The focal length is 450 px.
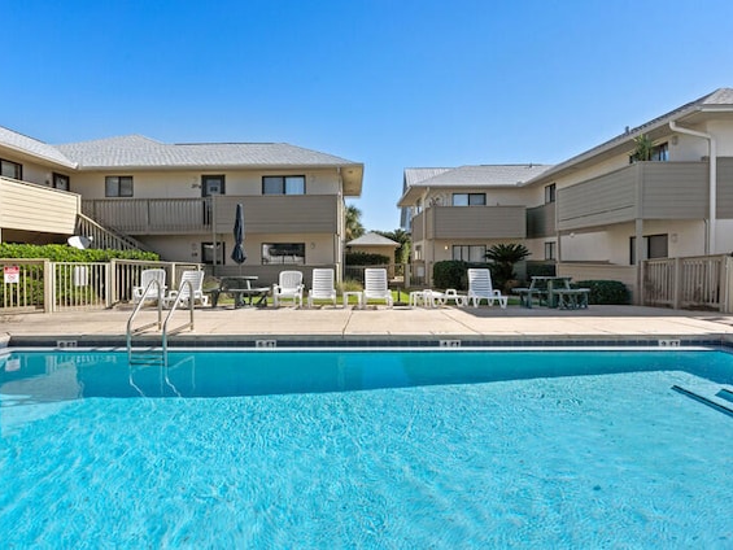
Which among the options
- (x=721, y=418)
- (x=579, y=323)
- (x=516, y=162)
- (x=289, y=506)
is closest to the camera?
(x=289, y=506)

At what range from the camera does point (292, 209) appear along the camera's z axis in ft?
60.0

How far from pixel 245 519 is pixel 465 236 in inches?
819

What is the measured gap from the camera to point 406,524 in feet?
10.4

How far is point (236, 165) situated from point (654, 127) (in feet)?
48.9

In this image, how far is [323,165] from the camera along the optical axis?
18.6 m

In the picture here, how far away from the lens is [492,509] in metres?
3.40

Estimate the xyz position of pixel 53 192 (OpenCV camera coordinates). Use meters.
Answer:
(-11.17, -2.94, 15.87)

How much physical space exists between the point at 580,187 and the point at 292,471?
671 inches

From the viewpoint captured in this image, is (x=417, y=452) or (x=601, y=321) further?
(x=601, y=321)

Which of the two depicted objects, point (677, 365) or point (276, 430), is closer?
point (276, 430)

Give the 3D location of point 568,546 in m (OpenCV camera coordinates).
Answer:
(1.29, 1.74, 2.96)

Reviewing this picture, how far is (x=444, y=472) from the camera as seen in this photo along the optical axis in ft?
12.9

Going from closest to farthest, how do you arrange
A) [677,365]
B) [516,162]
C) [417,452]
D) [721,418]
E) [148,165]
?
[417,452], [721,418], [677,365], [148,165], [516,162]

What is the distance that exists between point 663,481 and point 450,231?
19640 mm

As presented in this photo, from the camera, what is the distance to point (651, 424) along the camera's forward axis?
497 cm

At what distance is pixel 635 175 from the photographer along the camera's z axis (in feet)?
46.6

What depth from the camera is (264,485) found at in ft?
12.0

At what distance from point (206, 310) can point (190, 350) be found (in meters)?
4.70

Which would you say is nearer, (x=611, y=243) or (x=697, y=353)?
(x=697, y=353)

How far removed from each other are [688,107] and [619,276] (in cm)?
540

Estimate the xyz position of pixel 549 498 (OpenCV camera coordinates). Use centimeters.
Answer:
(139, 171, 352)

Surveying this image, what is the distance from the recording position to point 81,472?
12.4 feet
